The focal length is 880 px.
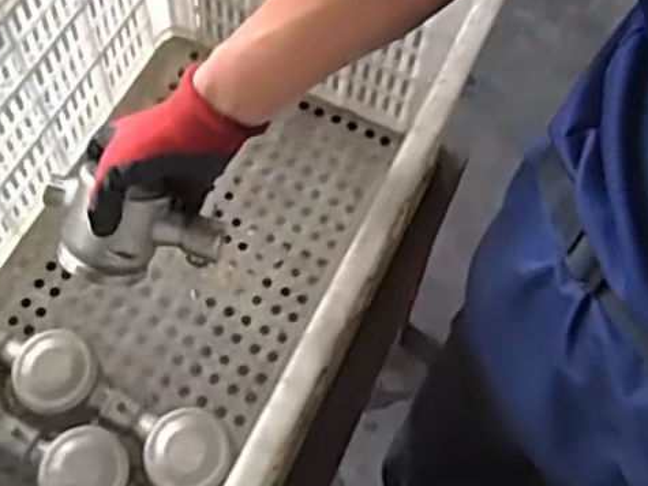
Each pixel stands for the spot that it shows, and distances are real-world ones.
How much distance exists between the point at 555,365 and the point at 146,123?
0.303 meters

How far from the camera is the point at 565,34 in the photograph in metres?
1.899

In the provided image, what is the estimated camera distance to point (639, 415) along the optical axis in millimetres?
459

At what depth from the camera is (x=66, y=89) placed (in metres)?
0.862

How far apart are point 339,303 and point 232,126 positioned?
0.139 m

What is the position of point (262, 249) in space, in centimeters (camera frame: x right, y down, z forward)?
(-6.6, 0.4, 93.4)

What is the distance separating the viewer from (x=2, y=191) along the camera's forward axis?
841 mm

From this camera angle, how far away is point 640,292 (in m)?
0.420

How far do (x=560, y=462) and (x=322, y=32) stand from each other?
0.286 m

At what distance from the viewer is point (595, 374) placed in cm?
48.1

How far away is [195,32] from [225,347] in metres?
0.373

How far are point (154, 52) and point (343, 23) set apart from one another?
566 millimetres

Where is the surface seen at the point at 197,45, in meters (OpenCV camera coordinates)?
(-0.151, -0.235, 1.017)

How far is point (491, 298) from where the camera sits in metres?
0.590

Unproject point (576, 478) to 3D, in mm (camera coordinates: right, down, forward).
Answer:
(144, 132, 548)

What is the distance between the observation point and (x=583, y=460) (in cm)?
52.8

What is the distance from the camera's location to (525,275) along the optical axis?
521 millimetres

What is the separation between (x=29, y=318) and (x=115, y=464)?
0.687ft
